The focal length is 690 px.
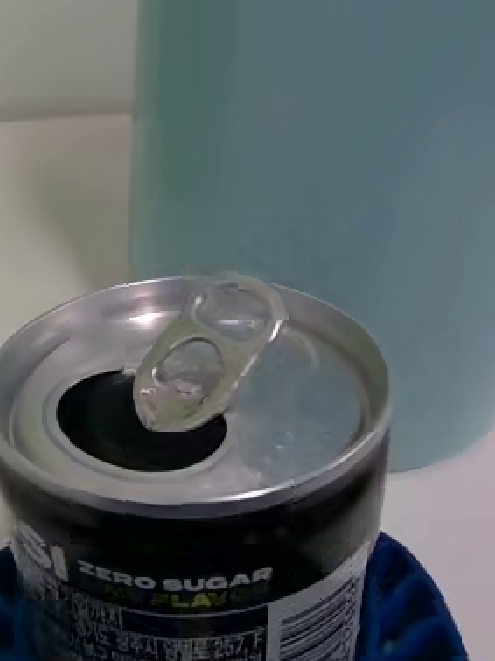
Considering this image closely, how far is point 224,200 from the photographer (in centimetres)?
17.7

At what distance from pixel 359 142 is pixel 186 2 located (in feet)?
0.171

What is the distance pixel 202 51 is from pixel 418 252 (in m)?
0.071

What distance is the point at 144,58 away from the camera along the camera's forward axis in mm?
184

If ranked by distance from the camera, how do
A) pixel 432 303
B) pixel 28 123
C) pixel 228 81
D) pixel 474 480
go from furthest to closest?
pixel 28 123
pixel 474 480
pixel 432 303
pixel 228 81

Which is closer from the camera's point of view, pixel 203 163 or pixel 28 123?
pixel 203 163

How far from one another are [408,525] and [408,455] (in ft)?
0.076

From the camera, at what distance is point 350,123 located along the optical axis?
151 millimetres

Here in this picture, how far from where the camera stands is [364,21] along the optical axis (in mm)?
138

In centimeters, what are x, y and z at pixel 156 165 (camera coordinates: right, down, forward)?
(-2.6, -4.7, 19.3)

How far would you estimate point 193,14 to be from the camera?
157 mm

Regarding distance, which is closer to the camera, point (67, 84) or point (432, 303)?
point (432, 303)

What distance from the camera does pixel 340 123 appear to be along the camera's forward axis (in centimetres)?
15.2

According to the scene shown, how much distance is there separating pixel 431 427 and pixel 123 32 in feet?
0.912

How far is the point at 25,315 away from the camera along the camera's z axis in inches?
10.04

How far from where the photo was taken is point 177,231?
0.196 metres

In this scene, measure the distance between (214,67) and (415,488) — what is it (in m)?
0.141

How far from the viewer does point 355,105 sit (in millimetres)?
149

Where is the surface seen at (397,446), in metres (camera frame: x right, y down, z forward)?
(0.047, 0.036, 0.217)

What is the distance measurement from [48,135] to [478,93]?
0.915 ft

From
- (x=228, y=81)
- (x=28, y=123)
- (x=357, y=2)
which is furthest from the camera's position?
(x=28, y=123)

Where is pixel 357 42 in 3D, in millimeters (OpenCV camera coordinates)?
(22, -59, 141)

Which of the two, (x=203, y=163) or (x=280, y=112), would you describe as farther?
(x=203, y=163)
